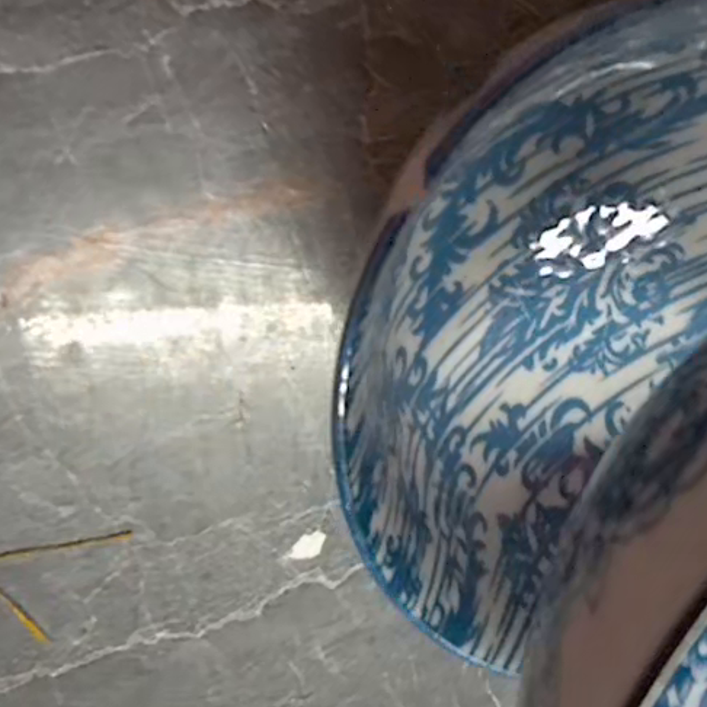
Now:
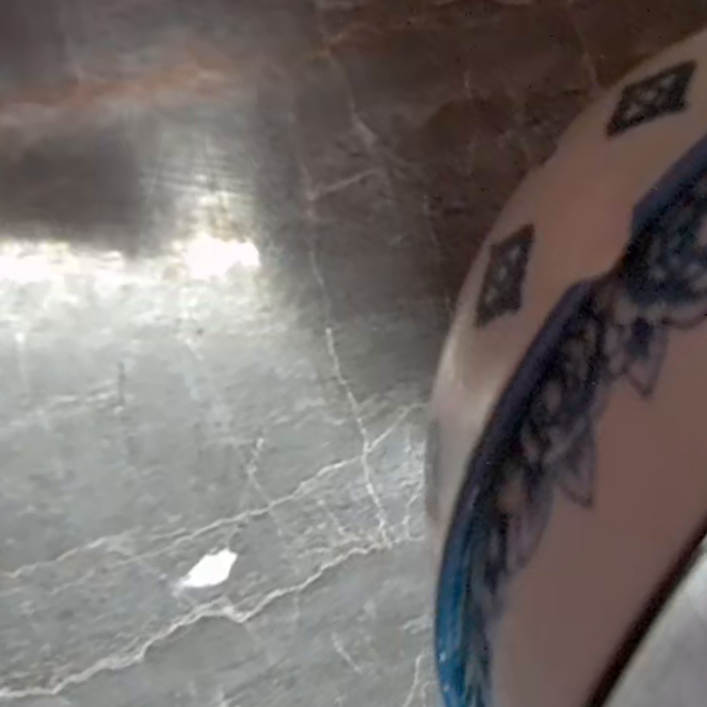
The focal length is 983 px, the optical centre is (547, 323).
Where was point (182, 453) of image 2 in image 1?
[284, 456]
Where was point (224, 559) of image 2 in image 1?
[317, 538]
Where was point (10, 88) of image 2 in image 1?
[166, 209]
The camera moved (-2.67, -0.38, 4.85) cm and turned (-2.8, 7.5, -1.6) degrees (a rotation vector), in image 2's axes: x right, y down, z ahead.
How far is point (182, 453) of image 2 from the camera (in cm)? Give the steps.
In image 1: (284, 456)
Lens distortion: small, but non-square pixels can throw off triangulation
Depth ≈ 14.4 cm
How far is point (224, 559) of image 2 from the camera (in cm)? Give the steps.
In image 1: (317, 538)
Lens distortion: small, but non-square pixels can throw off triangulation
Depth ≈ 15.7 cm
